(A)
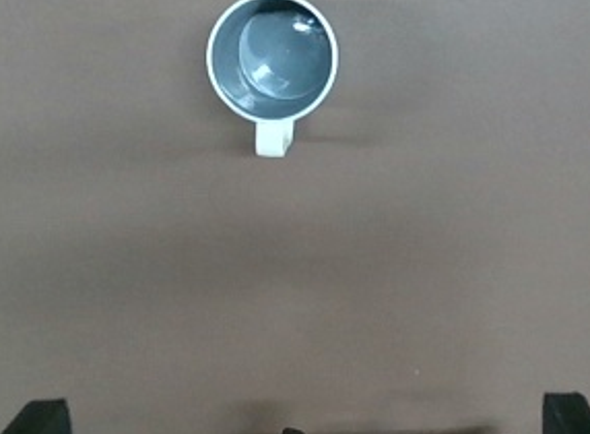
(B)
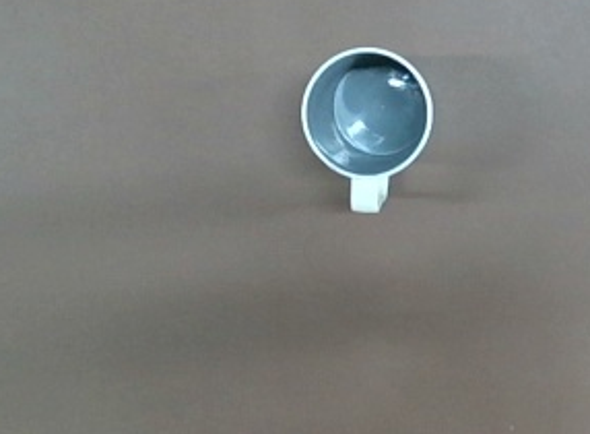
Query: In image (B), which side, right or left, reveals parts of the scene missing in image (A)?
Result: left
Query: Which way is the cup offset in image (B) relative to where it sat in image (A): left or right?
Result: right
